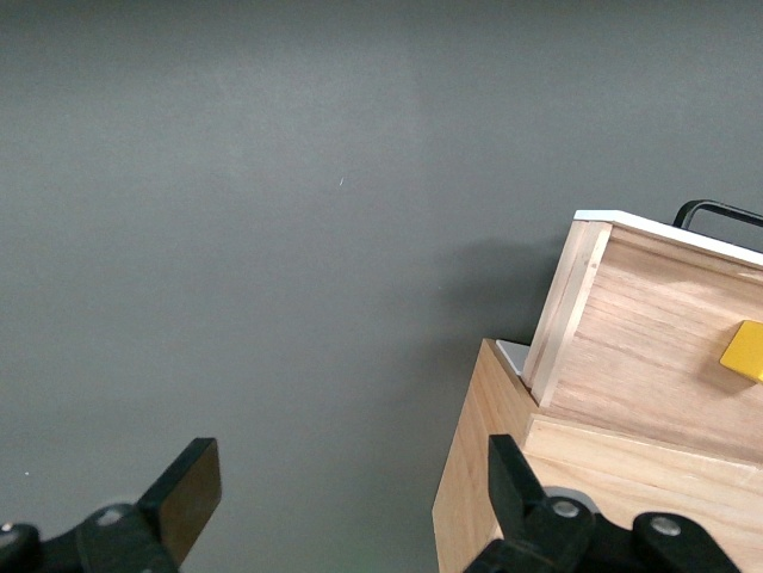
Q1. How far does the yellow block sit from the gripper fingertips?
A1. 43.8 cm

